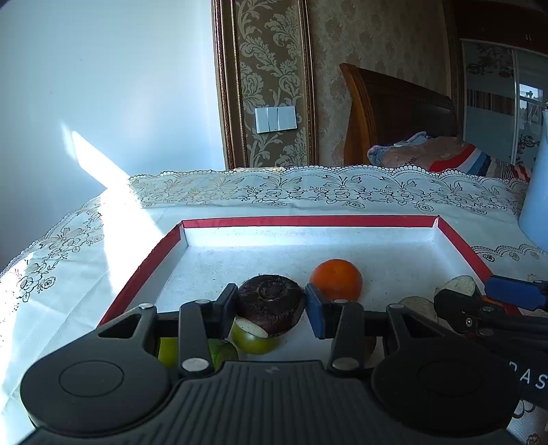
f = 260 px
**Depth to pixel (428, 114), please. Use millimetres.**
1480

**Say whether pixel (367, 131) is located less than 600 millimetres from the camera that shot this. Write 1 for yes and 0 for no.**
0

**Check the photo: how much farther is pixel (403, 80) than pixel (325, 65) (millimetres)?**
386

